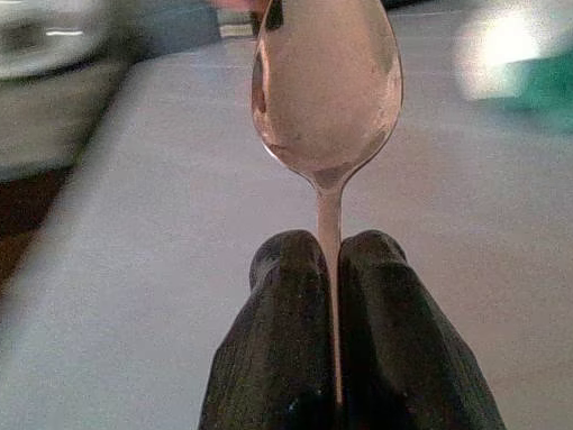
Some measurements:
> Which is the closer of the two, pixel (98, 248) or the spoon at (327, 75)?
The spoon at (327, 75).
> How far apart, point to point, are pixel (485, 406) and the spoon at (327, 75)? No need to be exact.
9 cm.
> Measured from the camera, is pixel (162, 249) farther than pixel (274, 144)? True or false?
True.
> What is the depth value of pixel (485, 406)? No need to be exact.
6 cm.
